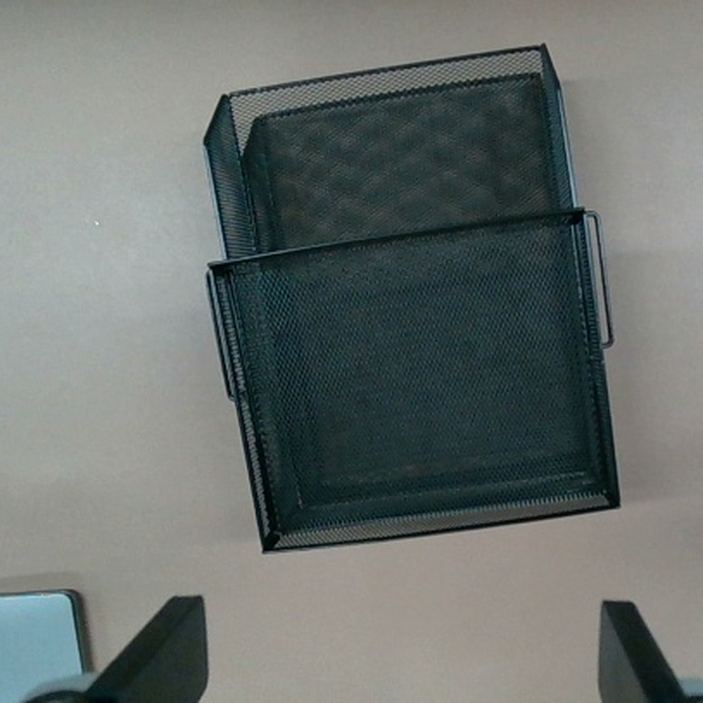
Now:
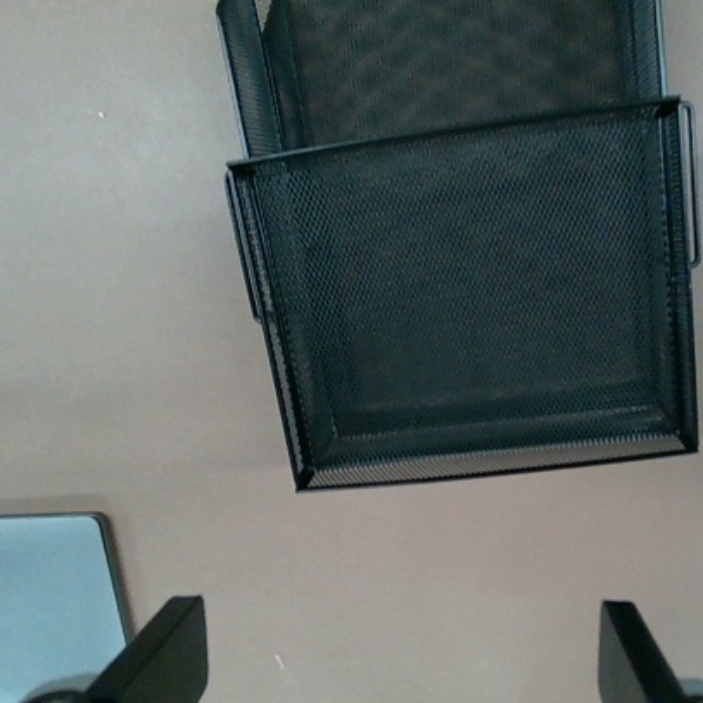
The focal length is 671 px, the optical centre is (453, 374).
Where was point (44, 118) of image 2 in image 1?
[45, 225]
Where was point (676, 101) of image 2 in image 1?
[581, 211]
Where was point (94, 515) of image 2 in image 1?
[66, 592]
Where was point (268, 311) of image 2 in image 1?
[241, 390]
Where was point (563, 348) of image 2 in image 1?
[508, 422]
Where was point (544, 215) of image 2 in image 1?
[484, 305]
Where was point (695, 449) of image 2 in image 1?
[617, 504]
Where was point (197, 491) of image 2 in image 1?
[169, 565]
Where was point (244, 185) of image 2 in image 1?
[222, 282]
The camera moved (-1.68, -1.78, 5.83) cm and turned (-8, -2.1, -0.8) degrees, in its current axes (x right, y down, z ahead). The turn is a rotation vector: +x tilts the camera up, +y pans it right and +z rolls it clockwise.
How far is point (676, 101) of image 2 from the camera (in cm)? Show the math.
In image 1: (581, 211)
Lens distortion: small
Corrected for the turn = (581, 211) rotated by (8, 2.1, 0.8) degrees = (616, 108)
Disparity in x = 616 - 676 = -60 px
Pixels from centre = 616 - 453 = 163 px
Depth = (focal length * move right - pixels from centre * move ahead) / disparity = (671 * (-1.68) - 163 * 5.83) / (-60) = (-1127.28 - 950.29) / (-60) = -2077.57 / (-60) = 34.6 cm
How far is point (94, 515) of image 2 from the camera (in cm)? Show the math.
In image 1: (66, 592)
Lens distortion: small
Corrected for the turn = (66, 592) rotated by (8, 2.1, 0.8) degrees = (108, 484)
Disparity in y = 484 - 515 = -31 px
Pixels from centre = 484 - 374 = 110 px
Depth = (focal length * move down - pixels from centre * move ahead) / disparity = (671 * (-1.78) - 110 * 5.83) / (-31) = (-1194.38 - 641.3) / (-31) = -1835.68 / (-31) = 59.2 cm
